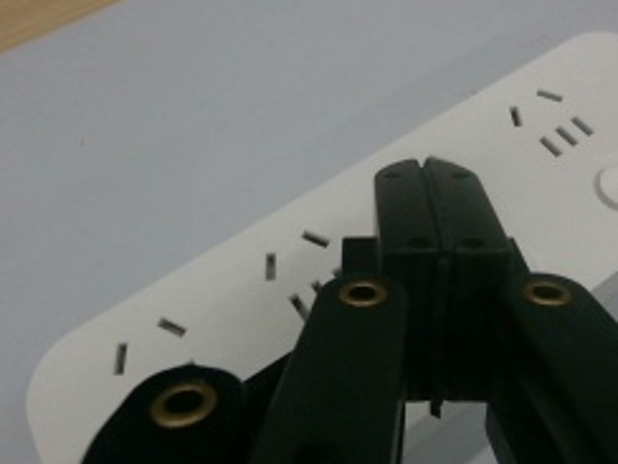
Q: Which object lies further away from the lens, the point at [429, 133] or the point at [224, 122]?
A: Comparing the point at [429, 133] with the point at [224, 122], the object at greater depth is the point at [224, 122].
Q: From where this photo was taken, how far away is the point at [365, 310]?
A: The point at [365, 310] has a depth from the camera of 2.9 inches.
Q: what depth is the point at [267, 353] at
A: The point at [267, 353] lies at roughly 5.3 inches from the camera.
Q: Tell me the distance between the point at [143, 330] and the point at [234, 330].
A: The point at [143, 330] and the point at [234, 330] sit about 0.9 inches from each other.
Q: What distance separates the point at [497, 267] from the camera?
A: From the viewpoint of this photo, the point at [497, 267] is 3.2 inches away.
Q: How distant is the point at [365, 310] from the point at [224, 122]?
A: distance from the point at [224, 122] to the point at [365, 310] is roughly 6.1 inches
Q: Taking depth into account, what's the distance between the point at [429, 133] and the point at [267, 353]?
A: The straight-line distance between the point at [429, 133] and the point at [267, 353] is 3.1 inches.
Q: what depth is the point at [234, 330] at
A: Looking through the camera, the point at [234, 330] is about 5.4 inches away.
